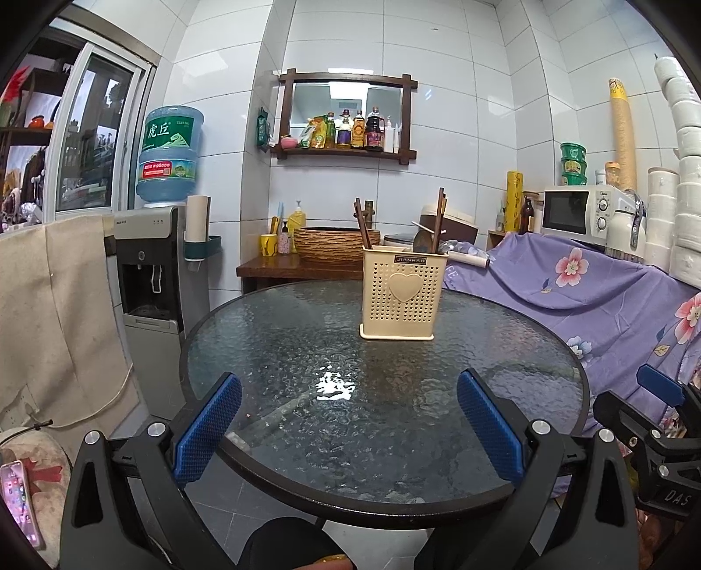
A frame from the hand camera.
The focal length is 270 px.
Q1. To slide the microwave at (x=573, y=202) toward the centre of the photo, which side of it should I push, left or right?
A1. right

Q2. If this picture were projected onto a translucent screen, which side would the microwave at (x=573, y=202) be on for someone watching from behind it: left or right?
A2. left

